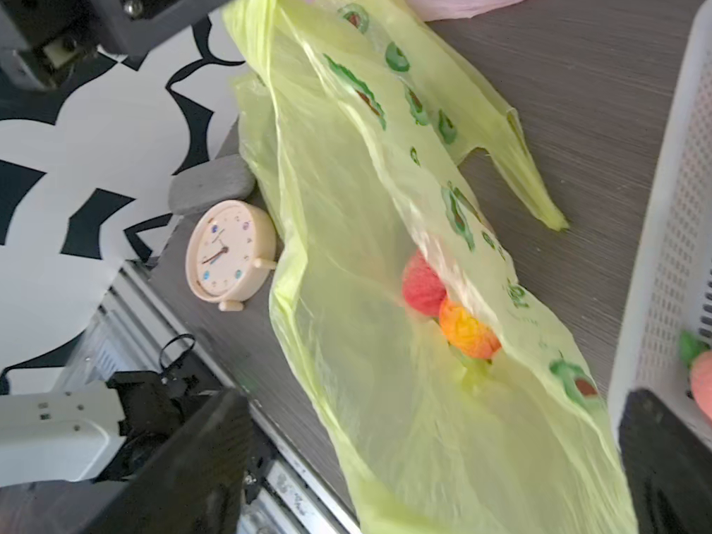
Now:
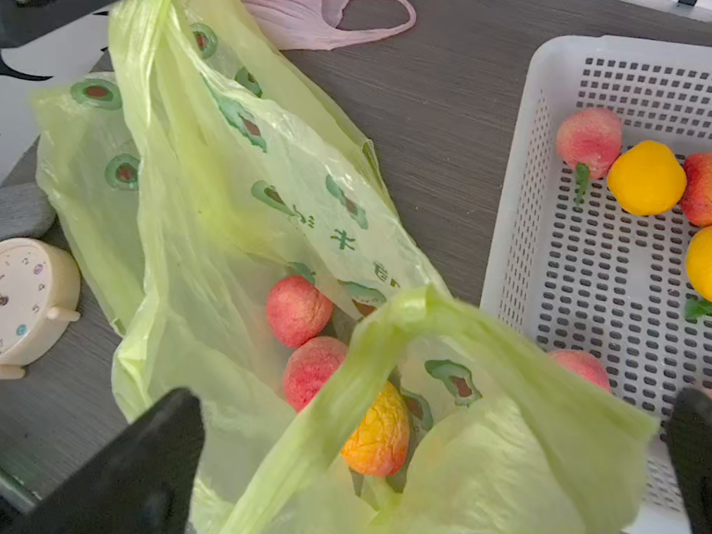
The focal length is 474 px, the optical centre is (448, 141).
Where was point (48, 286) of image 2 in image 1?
[253, 241]
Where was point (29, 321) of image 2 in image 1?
[242, 267]
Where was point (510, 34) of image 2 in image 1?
out of view
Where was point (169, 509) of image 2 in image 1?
on the gripper
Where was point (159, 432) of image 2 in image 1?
on the gripper
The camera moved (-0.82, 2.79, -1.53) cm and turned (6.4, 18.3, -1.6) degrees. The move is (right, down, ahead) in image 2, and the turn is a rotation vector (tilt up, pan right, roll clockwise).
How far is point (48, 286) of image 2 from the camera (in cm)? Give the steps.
Same point in image 1: (253, 241)
Lens distortion: small, but non-square pixels can throw off triangulation
Depth ≈ 49.5 cm
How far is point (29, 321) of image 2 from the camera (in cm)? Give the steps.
Same point in image 1: (242, 267)
Lens distortion: small, but non-square pixels can throw off triangulation
Depth ≈ 48.4 cm
